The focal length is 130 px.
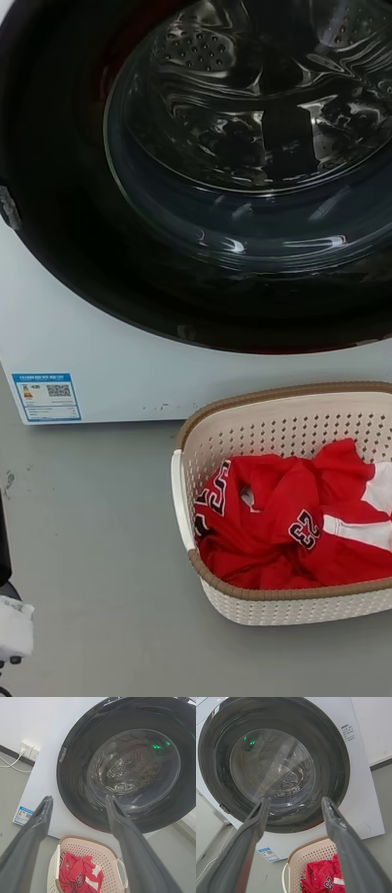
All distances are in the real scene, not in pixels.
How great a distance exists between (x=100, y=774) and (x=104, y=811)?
0.149 meters

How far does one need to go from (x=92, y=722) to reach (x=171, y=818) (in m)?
0.442

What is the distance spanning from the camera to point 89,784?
19.60 inches

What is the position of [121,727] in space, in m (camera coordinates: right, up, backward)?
(0.067, 0.191, -0.379)

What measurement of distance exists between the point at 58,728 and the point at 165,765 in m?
0.369

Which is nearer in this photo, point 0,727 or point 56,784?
point 56,784

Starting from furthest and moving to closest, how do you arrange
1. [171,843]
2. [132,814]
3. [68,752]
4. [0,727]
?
[171,843]
[0,727]
[132,814]
[68,752]

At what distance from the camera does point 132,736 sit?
1.357 ft

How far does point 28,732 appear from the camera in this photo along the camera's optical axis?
913 millimetres

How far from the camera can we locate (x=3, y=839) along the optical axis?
54.5cm

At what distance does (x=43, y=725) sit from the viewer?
89.3 centimetres

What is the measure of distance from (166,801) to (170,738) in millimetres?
223

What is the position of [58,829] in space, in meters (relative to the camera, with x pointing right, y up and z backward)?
(-0.191, -0.168, -0.629)

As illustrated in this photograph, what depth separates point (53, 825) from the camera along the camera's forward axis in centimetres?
60.2

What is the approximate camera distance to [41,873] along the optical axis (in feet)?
1.767

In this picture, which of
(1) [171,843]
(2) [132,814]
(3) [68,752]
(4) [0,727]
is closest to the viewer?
(3) [68,752]

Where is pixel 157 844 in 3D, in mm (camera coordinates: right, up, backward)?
(508, -420, -1215)

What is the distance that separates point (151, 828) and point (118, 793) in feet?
0.620

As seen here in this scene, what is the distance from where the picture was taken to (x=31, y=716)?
2.797 ft

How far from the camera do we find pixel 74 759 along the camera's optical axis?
0.409 metres

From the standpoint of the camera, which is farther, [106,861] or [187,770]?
[106,861]

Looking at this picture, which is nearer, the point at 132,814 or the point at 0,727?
the point at 132,814

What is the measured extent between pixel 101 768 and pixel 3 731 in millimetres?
905
